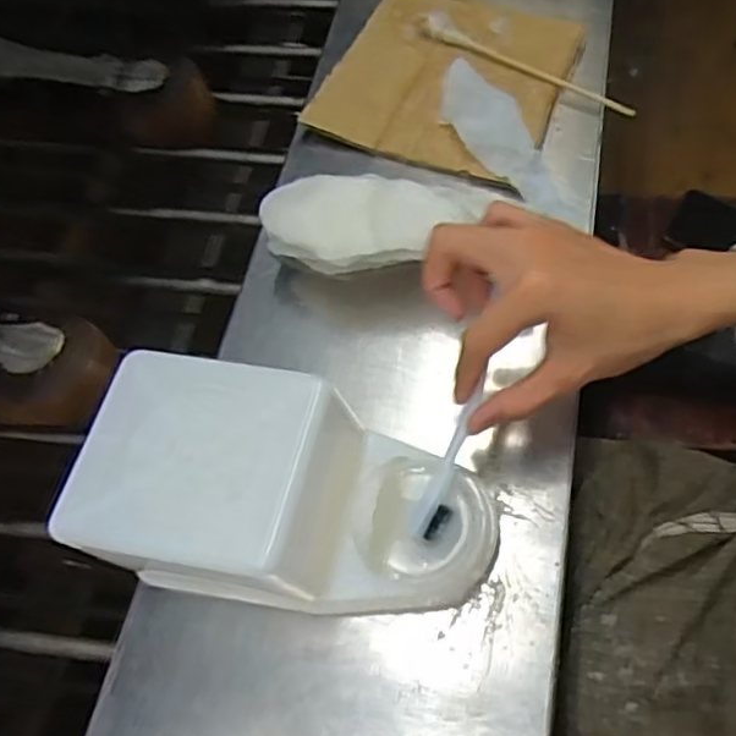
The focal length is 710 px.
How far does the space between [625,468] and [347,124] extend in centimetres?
33.0

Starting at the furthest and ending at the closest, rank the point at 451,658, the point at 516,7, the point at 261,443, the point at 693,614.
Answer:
the point at 516,7
the point at 693,614
the point at 451,658
the point at 261,443

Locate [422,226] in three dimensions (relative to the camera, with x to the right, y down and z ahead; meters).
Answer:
(0.035, -0.085, 0.422)

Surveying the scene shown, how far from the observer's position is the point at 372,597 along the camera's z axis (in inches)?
14.62

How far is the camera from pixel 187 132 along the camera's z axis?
0.634m

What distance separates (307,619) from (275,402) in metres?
0.129

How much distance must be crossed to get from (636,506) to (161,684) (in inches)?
11.88

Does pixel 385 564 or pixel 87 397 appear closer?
pixel 385 564

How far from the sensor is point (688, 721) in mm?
432

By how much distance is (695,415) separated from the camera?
62.4 centimetres

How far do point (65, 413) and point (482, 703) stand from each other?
1.063 ft

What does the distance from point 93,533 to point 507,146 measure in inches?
13.93

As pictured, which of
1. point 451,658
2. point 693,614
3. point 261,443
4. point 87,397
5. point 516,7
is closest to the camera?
point 261,443

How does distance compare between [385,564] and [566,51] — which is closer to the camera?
[385,564]

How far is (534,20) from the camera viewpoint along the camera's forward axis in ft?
1.839

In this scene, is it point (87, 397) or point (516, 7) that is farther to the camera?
point (516, 7)

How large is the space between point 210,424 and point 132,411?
0.040 m

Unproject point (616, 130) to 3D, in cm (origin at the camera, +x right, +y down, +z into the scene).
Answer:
(60.4, -57.8, 160.6)

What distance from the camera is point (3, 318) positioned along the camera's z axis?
0.523 m

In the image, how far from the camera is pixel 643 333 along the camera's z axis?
32.9cm

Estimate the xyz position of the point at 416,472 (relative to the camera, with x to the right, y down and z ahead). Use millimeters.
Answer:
(30, 58, 398)

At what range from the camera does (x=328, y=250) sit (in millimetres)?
445

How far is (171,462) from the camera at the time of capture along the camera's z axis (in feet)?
1.135
